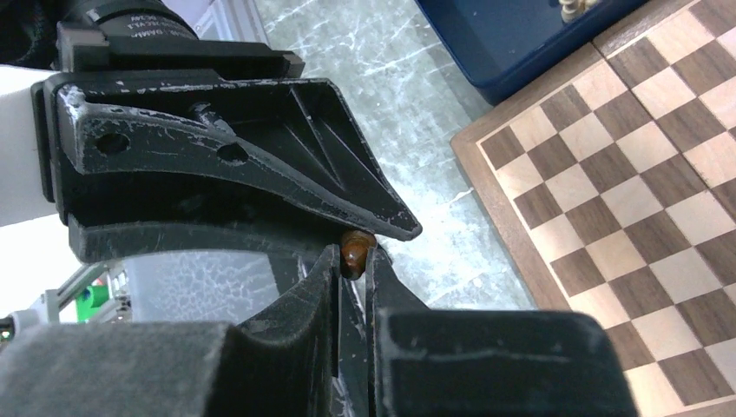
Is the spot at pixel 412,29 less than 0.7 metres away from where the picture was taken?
Yes.
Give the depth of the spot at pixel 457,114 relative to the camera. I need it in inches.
15.6 inches.
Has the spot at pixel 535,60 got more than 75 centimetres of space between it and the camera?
No.
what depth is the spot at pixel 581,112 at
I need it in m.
0.310 metres.
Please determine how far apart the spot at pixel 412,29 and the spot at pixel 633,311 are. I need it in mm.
357 millimetres.
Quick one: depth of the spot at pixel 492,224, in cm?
36.5 centimetres.
